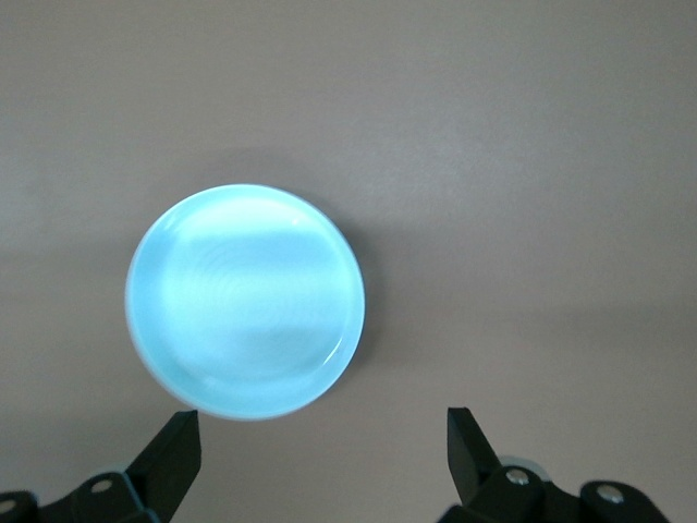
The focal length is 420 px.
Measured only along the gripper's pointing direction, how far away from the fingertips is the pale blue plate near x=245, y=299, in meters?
0.183 m
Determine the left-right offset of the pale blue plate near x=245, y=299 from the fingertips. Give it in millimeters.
74 mm to the left
